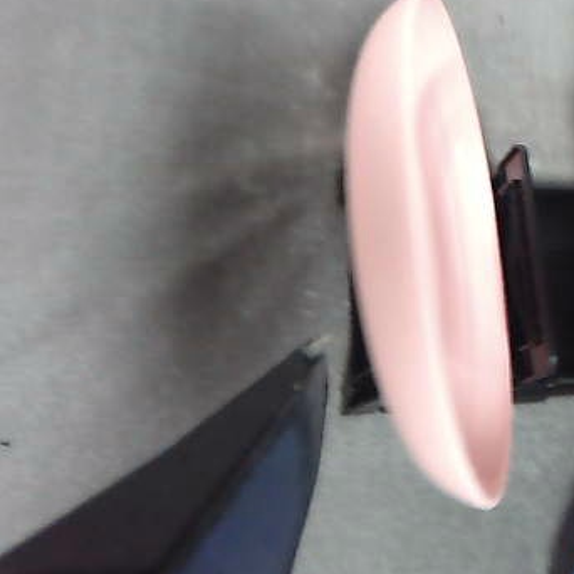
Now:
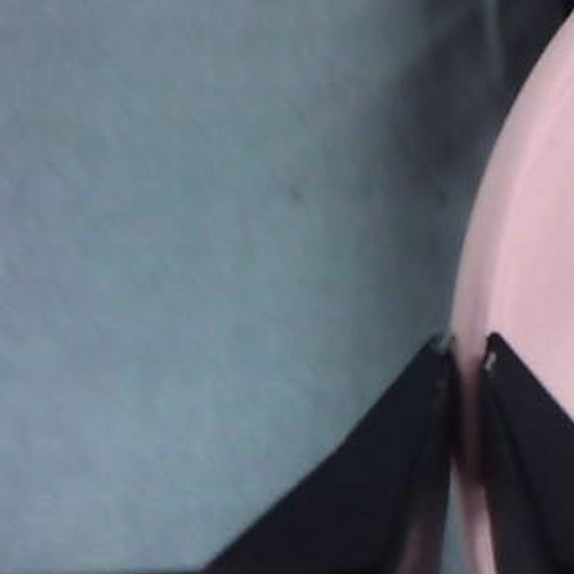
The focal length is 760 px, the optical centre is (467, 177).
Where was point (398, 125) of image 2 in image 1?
[152, 352]
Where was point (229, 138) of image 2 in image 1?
out of view
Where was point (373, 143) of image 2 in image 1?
[118, 374]
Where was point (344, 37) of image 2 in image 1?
[99, 248]
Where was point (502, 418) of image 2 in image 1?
on the gripper
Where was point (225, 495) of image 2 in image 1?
out of view
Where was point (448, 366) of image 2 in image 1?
on the gripper
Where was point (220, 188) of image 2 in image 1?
out of view
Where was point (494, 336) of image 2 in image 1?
on the gripper
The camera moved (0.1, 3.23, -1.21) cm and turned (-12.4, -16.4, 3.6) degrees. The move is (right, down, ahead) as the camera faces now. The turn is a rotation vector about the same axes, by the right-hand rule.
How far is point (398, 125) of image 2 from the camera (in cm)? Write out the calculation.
Same point in image 1: (152, 352)
Lens distortion: small
With the camera's turn undone = (152, 352) rotated by (12.4, 16.4, -3.6) degrees = (396, 189)
Disparity in y = 189 - 125 = 64 px
Pixels from centre = 189 - 177 = 12 px
Depth = (focal length * move down - pixels from centre * move ahead) / disparity = (760 * 3.23 - 12 * (-1.21)) / 64 = (2454.8 - (-14.52)) / 64 = 2469.32 / 64 = 38.6 cm
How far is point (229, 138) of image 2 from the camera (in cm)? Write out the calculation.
Same point in image 1: out of view, so can't triangulate
Depth ~ 38.7 cm
